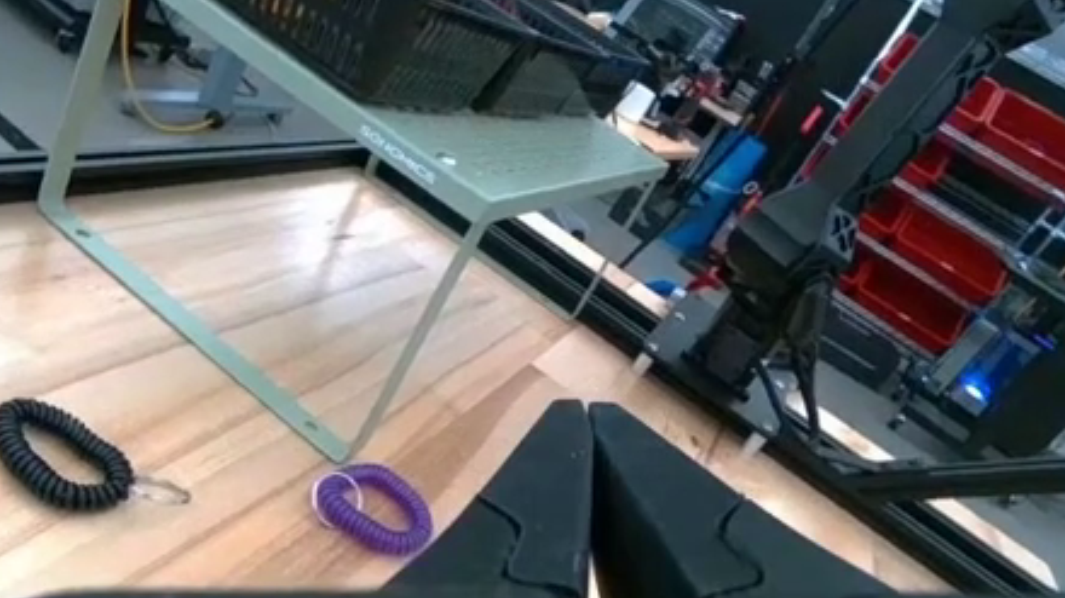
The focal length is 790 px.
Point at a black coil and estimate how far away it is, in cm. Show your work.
Location: (66, 495)
Opposite edges: (32, 491), (83, 423)
Apparent size = √((83 - 32)² + (491 - 423)²) = 85 px
True size ≈ 3.3 cm
Distance from the camera = focal length · true size / apparent size = 790 · 3.3 / 85 = 30.7 cm
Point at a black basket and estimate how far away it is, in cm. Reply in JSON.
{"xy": [369, 13], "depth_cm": 31.1}
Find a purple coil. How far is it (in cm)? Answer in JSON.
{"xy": [390, 541], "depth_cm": 34.3}
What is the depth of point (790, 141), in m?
3.785
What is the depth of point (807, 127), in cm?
374.9
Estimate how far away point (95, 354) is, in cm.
35.7
